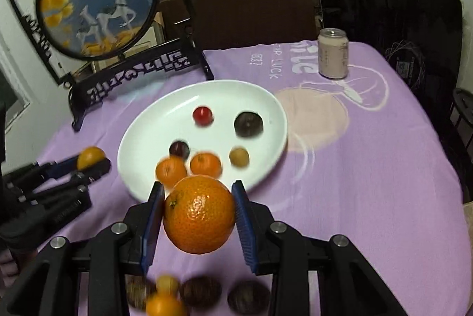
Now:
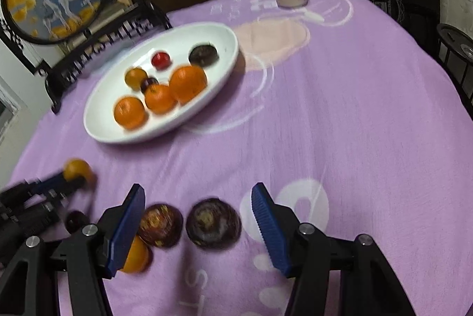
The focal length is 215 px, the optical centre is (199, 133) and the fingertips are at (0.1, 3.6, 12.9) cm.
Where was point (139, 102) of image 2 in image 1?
[183, 167]
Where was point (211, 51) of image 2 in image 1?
[257, 122]
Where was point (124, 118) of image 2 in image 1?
[167, 179]
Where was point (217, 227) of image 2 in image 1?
[255, 303]
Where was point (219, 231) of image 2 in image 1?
[256, 305]
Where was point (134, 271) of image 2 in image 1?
out of view
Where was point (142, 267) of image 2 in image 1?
out of view
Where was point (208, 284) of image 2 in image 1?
out of view
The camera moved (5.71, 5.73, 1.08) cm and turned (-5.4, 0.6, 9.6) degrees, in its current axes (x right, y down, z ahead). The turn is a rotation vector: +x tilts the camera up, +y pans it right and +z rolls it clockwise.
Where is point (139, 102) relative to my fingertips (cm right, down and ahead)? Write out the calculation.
In image 1: (183, 167)
Lens distortion: small
Without the rotation = (183, 167) rotated by (5.4, -0.6, -9.6) degrees = (185, 149)
Disparity in y = 149 - 102 = 47 px
Pixels from centre = 149 - 133 = 16 px
Depth = (focal length * move down - pixels from centre * move ahead) / disparity = (215 * 5.73 - 16 * 1.08) / 47 = (1231.95 - 17.28) / 47 = 1214.67 / 47 = 25.8 cm
Right of the camera ~ -7.4 cm
Down from the camera ~ -3.8 cm
Offset = (right, down, depth) - fingertips = (-7.4, -3.8, 25.8) - (0.1, 3.6, 12.9) = (-7.5, -7.4, 12.9) cm
Between the fingers? no
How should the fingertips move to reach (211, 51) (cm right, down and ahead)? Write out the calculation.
In image 1: (257, 122)
Lens distortion: too large to triangulate
Estimated depth ~ 27.8 cm
Right of the camera ~ 1.5 cm
Down from the camera ~ -11.1 cm
Offset = (right, down, depth) - fingertips = (1.5, -11.1, 27.8) - (0.1, 3.6, 12.9) = (1.4, -14.7, 14.9) cm
Between the fingers? no
